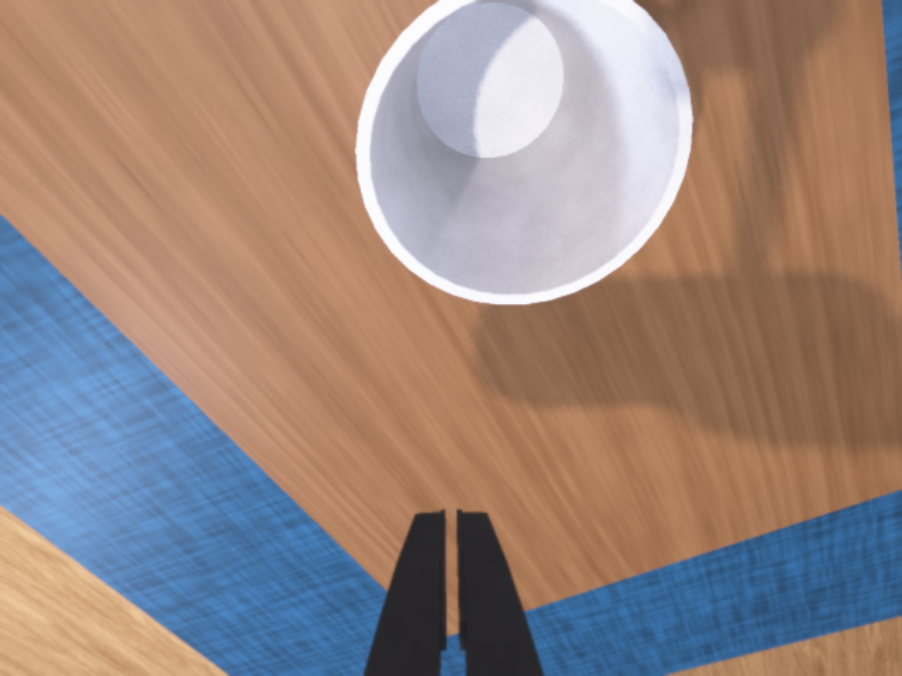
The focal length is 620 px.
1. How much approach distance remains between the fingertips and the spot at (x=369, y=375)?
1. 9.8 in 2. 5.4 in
2
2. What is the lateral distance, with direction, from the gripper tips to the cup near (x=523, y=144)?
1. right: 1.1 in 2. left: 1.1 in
1
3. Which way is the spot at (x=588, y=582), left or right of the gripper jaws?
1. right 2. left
1
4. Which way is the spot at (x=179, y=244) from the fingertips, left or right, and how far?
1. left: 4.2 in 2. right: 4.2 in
1
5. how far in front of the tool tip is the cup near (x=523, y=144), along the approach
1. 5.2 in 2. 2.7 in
1
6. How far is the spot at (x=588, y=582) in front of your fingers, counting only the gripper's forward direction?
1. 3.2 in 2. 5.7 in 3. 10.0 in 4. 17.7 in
2
